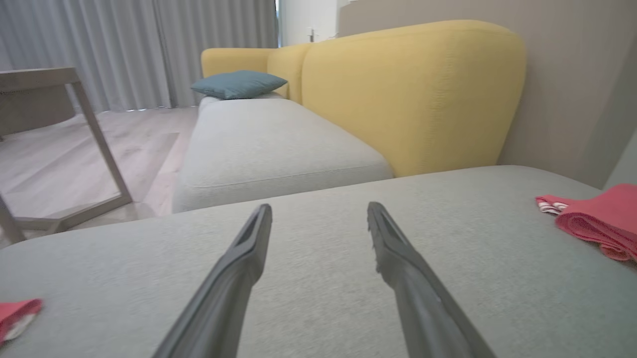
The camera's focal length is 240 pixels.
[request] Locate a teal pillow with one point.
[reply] x=239, y=84
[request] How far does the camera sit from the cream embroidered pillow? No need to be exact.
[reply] not in view
